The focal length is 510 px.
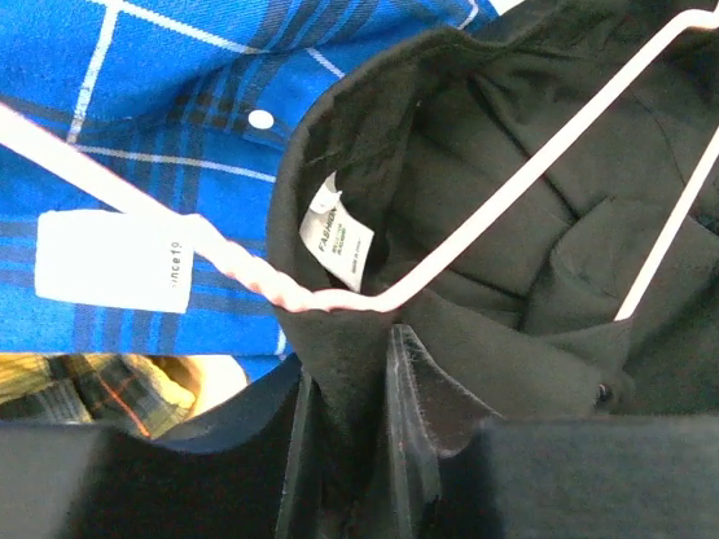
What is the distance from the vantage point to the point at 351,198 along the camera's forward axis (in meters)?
0.182

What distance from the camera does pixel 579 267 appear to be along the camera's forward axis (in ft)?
0.678

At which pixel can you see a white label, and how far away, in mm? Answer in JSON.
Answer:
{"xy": [329, 232], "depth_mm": 163}

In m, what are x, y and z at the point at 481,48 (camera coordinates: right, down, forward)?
(0.047, -0.084, 0.192)

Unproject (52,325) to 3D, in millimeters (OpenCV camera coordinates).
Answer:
(-123, 23, 208)

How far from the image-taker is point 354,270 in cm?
16.9

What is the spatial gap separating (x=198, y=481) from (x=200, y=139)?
222mm

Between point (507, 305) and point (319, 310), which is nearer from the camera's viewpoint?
point (319, 310)

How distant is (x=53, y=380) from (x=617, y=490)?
12.71 inches

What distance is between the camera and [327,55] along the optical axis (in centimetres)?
22.0

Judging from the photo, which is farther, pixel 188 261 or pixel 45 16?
pixel 188 261

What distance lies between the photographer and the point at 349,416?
118 millimetres

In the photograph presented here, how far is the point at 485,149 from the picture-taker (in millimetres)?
229

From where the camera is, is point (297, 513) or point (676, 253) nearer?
point (297, 513)

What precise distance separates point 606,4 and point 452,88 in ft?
0.255

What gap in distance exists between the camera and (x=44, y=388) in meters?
0.284

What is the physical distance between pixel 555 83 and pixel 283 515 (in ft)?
0.723

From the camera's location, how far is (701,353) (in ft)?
0.609
